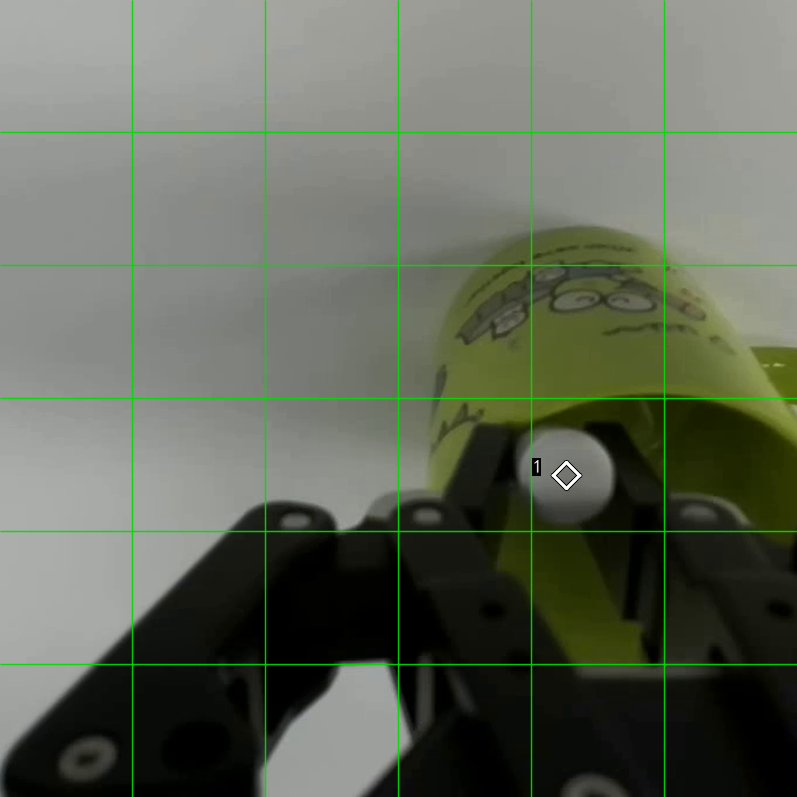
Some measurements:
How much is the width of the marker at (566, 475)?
16mm
